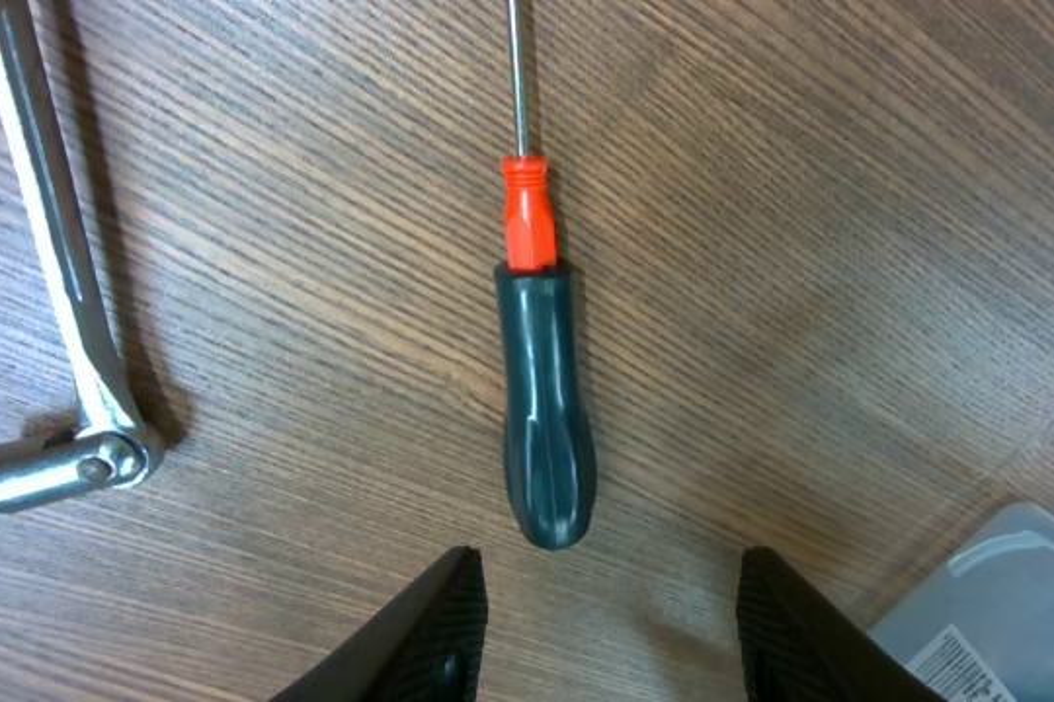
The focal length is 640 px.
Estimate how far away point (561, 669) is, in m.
0.209
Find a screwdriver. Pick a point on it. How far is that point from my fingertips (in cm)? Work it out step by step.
Where the fingertips would meet: pixel (611, 576), depth ≈ 9.5 cm
Screwdriver: pixel (543, 439), depth ≈ 15.1 cm
Ahead = object depth - fingertip depth = 15.1 - 9.5 = 5.6 cm
Right of the fingertips ≈ -1.7 cm
Down from the fingertips ≈ -1.3 cm
Distance = √(ahead² + right² + down²) = √(5.6² + (-1.7)² + (-1.3)²) = 6.0 cm
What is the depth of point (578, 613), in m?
0.200
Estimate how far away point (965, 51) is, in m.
0.149
